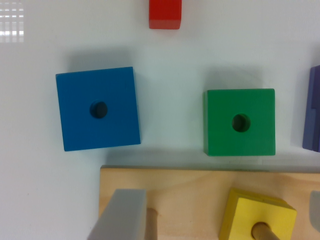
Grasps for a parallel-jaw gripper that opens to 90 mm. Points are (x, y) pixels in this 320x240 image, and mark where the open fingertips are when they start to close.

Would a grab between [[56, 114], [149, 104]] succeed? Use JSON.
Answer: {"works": true}

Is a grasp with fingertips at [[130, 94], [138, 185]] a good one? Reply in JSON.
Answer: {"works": false, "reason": "finger_hits_object"}

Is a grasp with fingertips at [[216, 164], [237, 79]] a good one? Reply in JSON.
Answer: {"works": true}

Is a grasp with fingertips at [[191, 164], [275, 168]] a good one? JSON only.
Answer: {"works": false, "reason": "slips"}

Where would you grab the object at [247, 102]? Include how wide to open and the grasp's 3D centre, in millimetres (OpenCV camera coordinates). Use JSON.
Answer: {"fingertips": [[192, 122], [278, 121]], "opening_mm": 82, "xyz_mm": [72, 3, 297]}

